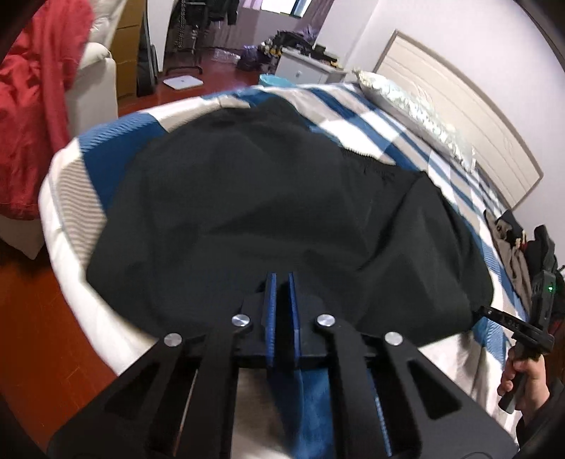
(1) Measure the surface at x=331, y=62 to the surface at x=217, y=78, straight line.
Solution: 110.1 cm
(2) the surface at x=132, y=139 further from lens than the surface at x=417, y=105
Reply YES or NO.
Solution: NO
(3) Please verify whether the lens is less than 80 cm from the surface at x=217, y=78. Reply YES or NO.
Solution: NO
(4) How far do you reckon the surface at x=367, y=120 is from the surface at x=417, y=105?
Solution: 50.4 cm
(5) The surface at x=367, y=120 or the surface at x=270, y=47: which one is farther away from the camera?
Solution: the surface at x=270, y=47
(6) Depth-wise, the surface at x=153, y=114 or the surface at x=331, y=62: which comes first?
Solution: the surface at x=153, y=114
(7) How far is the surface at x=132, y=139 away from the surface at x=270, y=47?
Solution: 243.1 cm
